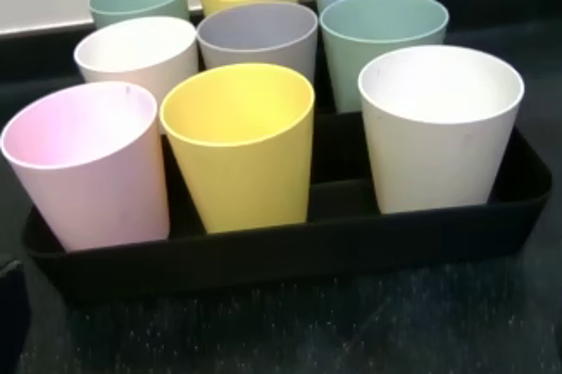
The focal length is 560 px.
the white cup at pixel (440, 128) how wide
Something like 0.068 m.

